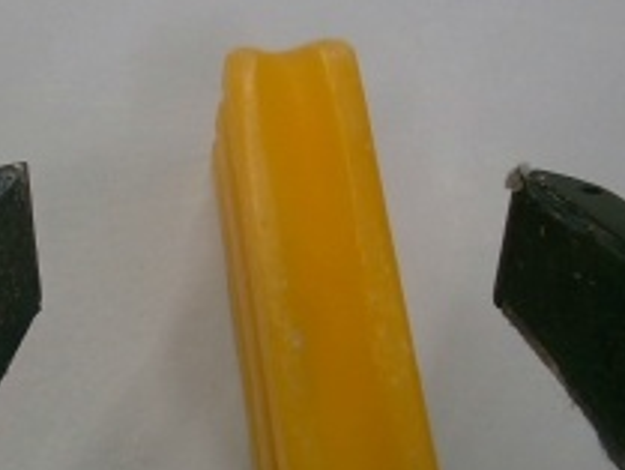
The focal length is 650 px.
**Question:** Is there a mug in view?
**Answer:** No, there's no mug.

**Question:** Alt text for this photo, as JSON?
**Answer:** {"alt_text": "A ridged yellow-orange block on a pale surface between two dark gripper fingers"}

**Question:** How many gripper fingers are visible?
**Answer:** Two gripper fingers are visible.

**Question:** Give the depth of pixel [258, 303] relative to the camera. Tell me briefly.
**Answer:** The photo places pixel [258, 303] at a depth of 13.3 cm.

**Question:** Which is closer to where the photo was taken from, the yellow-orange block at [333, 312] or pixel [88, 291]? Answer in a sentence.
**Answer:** Between the yellow-orange block at [333, 312] and pixel [88, 291], the one that comes first in depth is the yellow-orange block at [333, 312].

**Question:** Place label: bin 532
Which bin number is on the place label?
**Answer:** The place label says bin 532.

